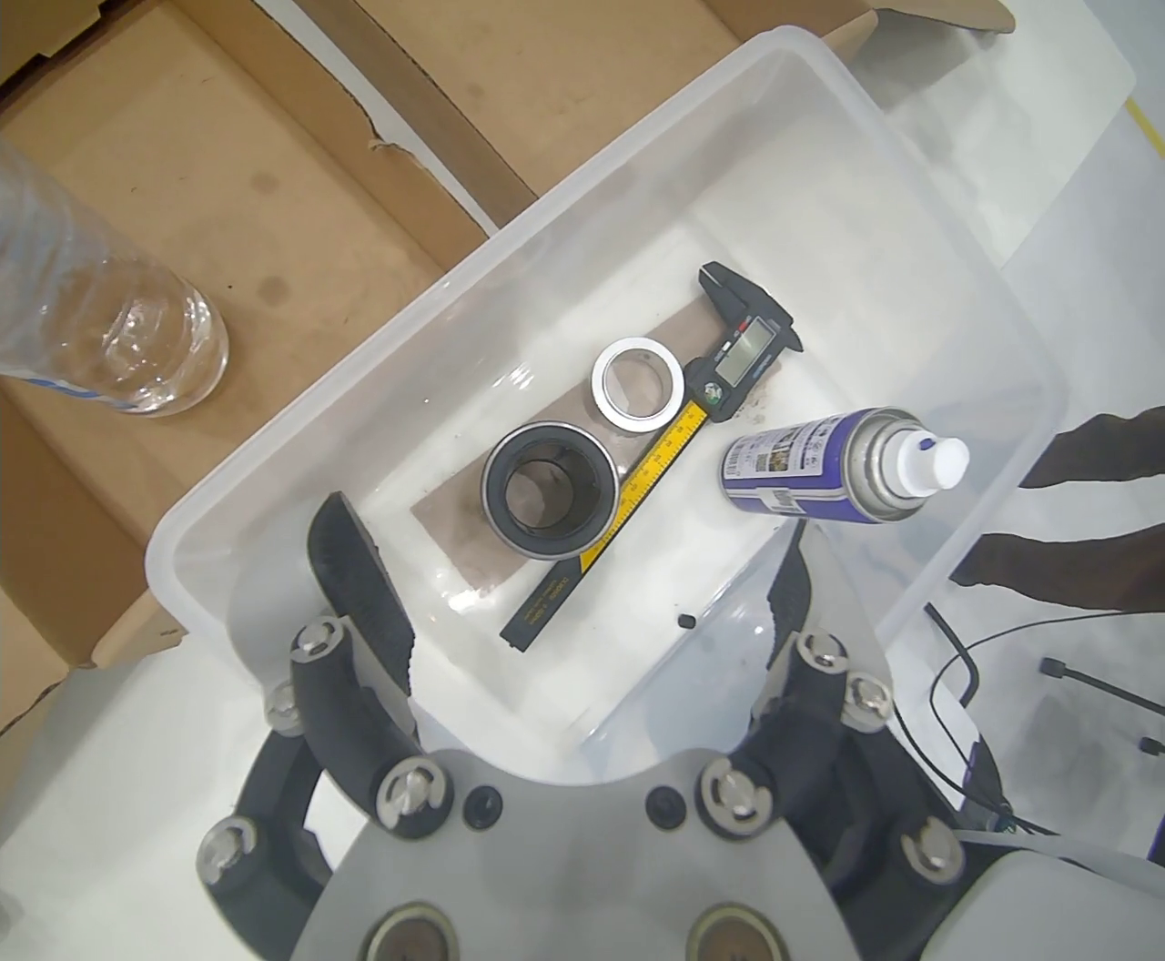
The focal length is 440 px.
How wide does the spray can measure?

Approximately 40 mm

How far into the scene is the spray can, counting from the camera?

Approximately 149 mm

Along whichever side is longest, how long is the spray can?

Approximately 108 mm

